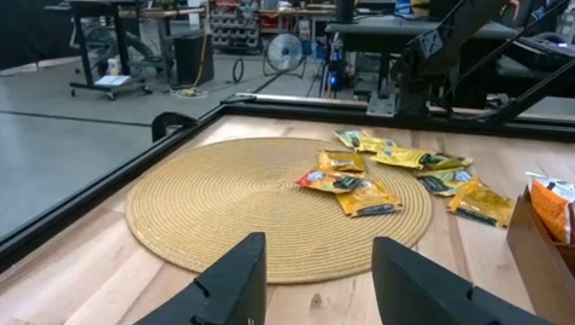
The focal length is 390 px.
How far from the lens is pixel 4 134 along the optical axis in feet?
8.22

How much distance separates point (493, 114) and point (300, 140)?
333mm

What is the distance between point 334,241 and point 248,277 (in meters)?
0.31

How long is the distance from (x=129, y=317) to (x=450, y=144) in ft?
1.66

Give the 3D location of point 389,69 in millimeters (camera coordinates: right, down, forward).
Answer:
(176, -159, 679)

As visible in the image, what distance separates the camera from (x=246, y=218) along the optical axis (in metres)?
0.41

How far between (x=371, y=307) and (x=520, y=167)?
14.18 inches

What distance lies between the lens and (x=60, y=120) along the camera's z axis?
271.0 cm

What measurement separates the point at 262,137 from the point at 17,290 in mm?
390

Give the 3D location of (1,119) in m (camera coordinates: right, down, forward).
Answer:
(-2.002, -0.303, 2.739)

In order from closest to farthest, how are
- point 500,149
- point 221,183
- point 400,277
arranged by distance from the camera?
1. point 400,277
2. point 221,183
3. point 500,149

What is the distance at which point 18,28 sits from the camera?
368.1 centimetres

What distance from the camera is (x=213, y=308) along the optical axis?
6.4 cm

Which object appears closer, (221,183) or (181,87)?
(221,183)

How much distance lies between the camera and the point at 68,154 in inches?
88.55

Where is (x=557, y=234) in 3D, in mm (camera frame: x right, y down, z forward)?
(223, 60, 315)

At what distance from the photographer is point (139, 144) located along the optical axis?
7.715 feet

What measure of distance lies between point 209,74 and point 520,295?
3.48 metres

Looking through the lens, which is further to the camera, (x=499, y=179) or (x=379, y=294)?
(x=499, y=179)

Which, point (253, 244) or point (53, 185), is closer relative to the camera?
point (253, 244)

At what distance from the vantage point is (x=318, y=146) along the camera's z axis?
581mm

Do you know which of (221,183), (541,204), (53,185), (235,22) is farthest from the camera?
(235,22)

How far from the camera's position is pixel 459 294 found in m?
0.07
